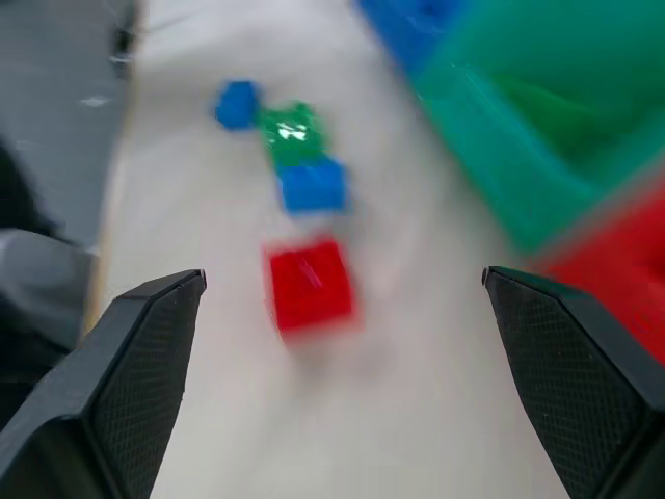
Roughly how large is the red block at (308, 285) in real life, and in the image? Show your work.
True size ≈ 3.3 cm
Opposite edges: (298, 248), (320, 328)
Size in the image = √((320 - 298)² + (328 - 248)²) = 83 px
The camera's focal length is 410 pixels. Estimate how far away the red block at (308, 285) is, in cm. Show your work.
Depth = focal length · true size / size in the image = 410 · 3.3 / 83 = 16.3 cm
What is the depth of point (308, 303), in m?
0.153
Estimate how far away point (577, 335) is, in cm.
6.8
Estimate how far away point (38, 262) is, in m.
0.367
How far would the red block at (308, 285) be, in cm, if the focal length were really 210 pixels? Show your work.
Depth = focal length · true size / size in the image = 210 · 3.3 / 83 = 8.3 cm
